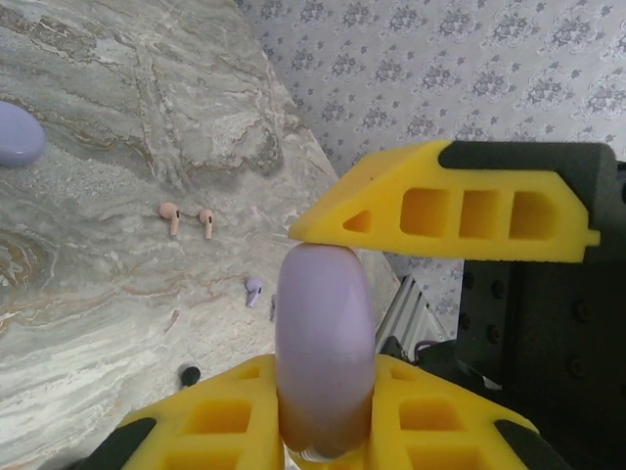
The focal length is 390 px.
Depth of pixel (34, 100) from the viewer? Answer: 315 mm
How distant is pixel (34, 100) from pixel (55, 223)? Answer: 113 mm
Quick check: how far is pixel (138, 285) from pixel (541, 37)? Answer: 674 mm
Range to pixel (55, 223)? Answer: 286 mm
